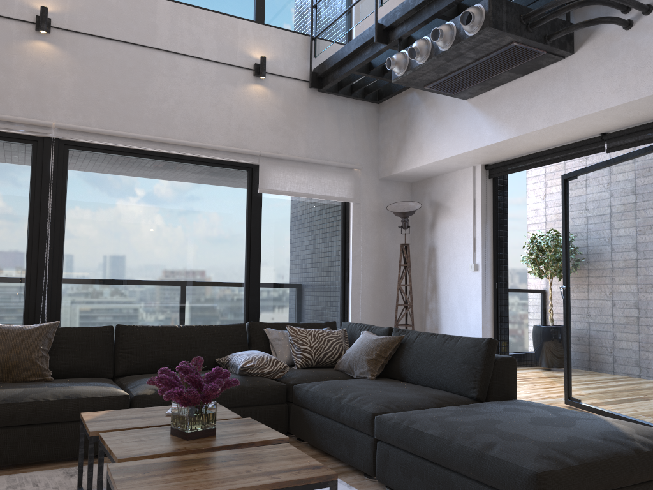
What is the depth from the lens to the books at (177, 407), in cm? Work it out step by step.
Edge pixels: (166, 411), (216, 409)
Physical span parallel to the image plane ≈ 24.2 cm
Span in pixels = √((216 - 166)² + (411 - 409)²) = 50 px
Focal length ≈ 570 px
Depth = focal length · physical span / span in pixels = 570 · 24.2 / 50 = 275.9 cm
